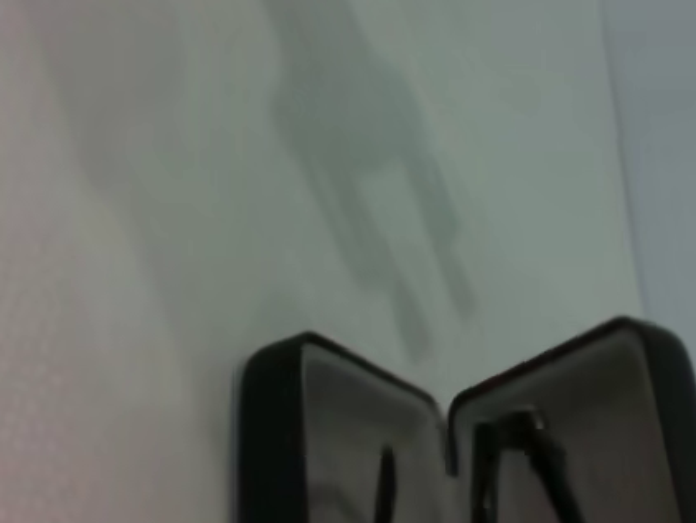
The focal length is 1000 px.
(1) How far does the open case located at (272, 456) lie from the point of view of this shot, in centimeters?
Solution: 20.7 cm
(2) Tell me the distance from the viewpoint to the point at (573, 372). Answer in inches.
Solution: 9.2 in
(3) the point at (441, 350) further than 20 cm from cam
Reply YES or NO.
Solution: YES
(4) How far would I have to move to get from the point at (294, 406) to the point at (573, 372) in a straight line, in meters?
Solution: 0.068 m
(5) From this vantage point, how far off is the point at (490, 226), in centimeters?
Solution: 37.3 cm
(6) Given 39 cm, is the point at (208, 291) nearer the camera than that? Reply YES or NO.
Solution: YES
